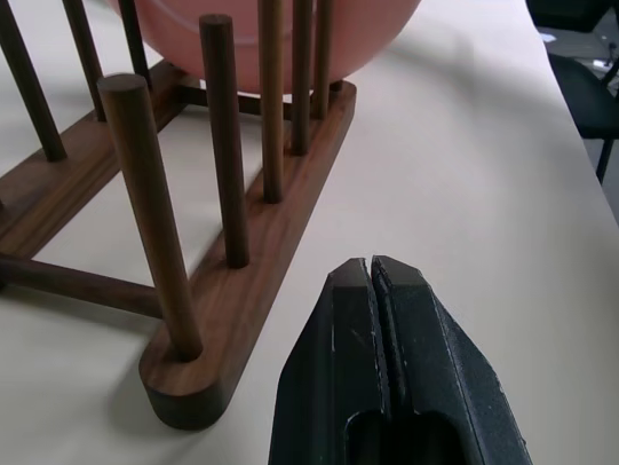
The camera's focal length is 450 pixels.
Prompt: From this vantage point, how far off is the spot at pixel (x=506, y=156)? Tell me briefly.
Response: The distance between the lens and the spot at pixel (x=506, y=156) is 24.8 centimetres.

Prompt: Find the depth of the spot at pixel (x=207, y=47). Tell me briefly.
Response: The depth of the spot at pixel (x=207, y=47) is 10.6 centimetres.

Prompt: Is it more than 5 centimetres from the camera to the spot at pixel (x=160, y=400)? Return a boolean.
Response: true

Prompt: Can you tell how far the spot at pixel (x=325, y=297) is from the camera? Tell me briefly.
Response: The spot at pixel (x=325, y=297) has a depth from the camera of 8.1 centimetres.

Prompt: At what distance from the camera does the spot at pixel (x=176, y=365) appear? Tell me briefly.
Response: The spot at pixel (x=176, y=365) has a depth from the camera of 12.1 centimetres.

Prompt: Please verify whether the lens is less than 32 centimetres from the spot at pixel (x=548, y=222). Return a boolean.
Response: true

